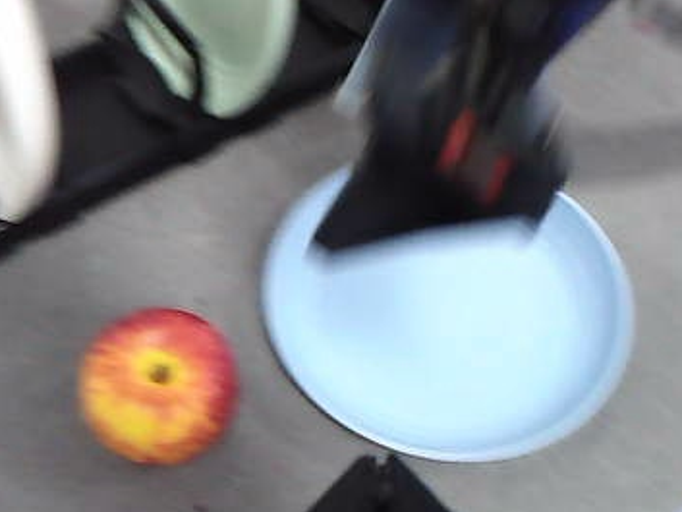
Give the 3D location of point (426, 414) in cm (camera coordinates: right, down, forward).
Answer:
(4.5, 8.3, 45.6)

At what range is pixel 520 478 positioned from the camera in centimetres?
44.0

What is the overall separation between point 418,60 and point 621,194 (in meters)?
0.279

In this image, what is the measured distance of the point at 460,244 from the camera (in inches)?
20.27

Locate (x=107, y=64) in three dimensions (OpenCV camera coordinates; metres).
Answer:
(-0.150, -0.123, 0.583)

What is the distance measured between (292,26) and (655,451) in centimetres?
35.8

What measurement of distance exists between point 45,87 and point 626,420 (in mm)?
334

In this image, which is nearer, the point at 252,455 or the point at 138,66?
the point at 252,455

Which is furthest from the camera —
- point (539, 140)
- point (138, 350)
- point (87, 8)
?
point (87, 8)

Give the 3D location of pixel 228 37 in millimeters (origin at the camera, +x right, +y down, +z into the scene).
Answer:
(-66, -130, 537)

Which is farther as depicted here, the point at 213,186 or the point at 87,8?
the point at 87,8

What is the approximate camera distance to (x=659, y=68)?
0.595m

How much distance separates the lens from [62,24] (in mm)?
625

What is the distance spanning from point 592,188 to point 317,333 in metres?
0.198

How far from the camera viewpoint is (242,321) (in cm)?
49.4

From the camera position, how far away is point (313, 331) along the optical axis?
0.483 metres

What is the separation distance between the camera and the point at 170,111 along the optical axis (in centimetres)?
54.9

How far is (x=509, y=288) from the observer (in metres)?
0.498

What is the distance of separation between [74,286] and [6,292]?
0.122 ft

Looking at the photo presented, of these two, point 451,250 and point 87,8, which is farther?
point 87,8

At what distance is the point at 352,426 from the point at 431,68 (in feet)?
0.691

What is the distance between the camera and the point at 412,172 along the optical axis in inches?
12.58

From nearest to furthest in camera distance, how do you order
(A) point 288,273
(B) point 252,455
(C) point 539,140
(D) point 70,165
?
(C) point 539,140
(B) point 252,455
(A) point 288,273
(D) point 70,165
